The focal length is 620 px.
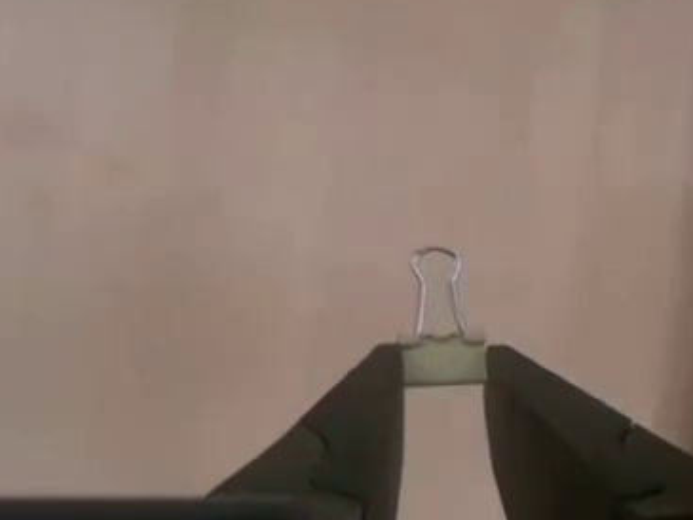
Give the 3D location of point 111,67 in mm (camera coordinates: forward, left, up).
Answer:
(171, 63, 52)

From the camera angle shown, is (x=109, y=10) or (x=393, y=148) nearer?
(x=109, y=10)

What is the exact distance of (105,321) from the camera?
0.561ft

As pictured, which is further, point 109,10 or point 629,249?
point 629,249

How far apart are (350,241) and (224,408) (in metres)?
0.06

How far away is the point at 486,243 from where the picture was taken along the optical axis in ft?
0.67

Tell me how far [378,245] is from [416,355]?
9.9cm

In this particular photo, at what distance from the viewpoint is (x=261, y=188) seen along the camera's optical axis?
0.18 meters

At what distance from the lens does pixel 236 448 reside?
182 millimetres

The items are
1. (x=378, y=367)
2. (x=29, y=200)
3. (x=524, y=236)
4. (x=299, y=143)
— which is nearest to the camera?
(x=378, y=367)

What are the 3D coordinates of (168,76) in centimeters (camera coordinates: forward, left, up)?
(17.5, 4.9, 5.1)

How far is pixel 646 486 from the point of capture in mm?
60

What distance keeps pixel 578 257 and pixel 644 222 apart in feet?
0.11

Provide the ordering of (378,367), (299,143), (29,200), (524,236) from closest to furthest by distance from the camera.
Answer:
(378,367), (29,200), (299,143), (524,236)

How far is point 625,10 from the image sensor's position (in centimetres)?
22.0

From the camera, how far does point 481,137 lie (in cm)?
20.4

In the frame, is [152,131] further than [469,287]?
No

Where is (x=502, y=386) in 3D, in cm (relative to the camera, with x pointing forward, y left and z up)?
(9.2, -2.4, -1.9)

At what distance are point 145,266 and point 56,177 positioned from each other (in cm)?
3.2

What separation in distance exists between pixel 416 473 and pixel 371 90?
123 millimetres

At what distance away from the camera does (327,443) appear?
0.229 ft

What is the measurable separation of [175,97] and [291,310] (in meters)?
0.07

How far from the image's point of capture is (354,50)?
0.19 metres
